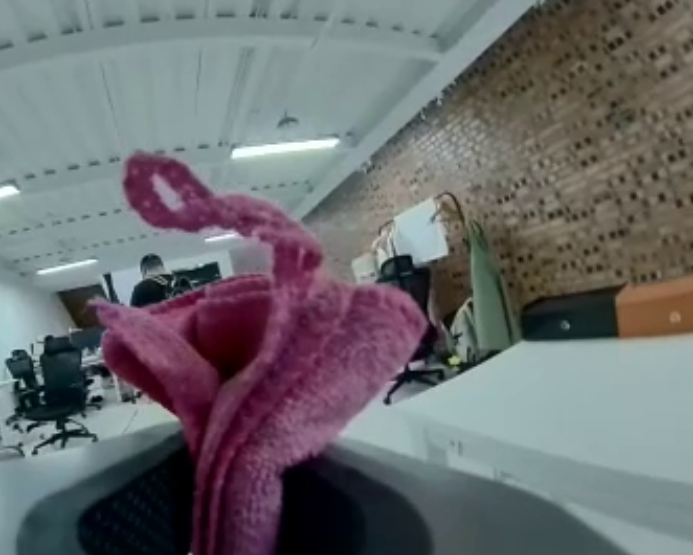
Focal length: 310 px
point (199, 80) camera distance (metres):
2.1
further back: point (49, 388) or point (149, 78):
point (49, 388)
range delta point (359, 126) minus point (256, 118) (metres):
0.9
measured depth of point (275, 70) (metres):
2.4
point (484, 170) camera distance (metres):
2.7
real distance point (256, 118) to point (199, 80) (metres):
0.9
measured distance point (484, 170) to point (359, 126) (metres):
1.8
